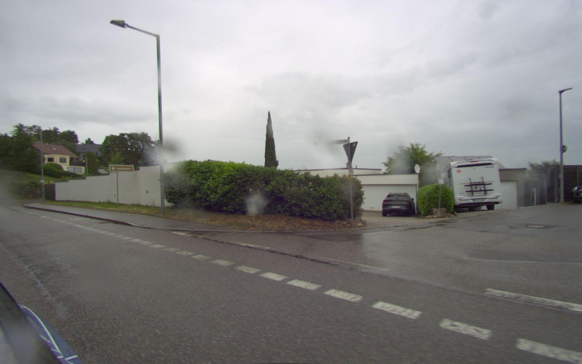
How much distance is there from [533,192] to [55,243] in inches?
1015

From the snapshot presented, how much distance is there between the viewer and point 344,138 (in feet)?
34.9

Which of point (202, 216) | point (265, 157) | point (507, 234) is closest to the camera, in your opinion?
point (507, 234)

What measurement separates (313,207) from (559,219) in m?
8.86

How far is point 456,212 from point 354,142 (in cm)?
695

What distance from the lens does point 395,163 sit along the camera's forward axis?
30988 mm

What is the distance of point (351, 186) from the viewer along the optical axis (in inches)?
439

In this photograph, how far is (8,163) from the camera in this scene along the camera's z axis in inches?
2439

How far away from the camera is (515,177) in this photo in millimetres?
21633

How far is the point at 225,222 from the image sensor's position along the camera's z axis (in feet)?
36.6

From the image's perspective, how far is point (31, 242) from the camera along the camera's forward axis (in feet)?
28.2

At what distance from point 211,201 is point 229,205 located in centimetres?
71

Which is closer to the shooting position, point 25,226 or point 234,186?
point 234,186

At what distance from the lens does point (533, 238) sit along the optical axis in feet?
24.3

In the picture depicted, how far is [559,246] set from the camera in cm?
645

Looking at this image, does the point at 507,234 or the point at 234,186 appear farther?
the point at 234,186

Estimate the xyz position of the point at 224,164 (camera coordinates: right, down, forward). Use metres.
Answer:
(-2.68, -0.69, 13.13)

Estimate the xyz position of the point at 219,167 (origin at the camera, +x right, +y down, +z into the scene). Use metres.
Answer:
(-2.76, -0.53, 12.48)

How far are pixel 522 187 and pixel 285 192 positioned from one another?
65.3ft

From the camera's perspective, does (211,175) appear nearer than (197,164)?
Yes

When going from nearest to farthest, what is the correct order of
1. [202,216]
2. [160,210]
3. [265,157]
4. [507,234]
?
1. [507,234]
2. [202,216]
3. [160,210]
4. [265,157]

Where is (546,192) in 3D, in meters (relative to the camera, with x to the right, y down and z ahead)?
(15.78, 0.66, 18.36)

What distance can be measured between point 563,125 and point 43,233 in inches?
979
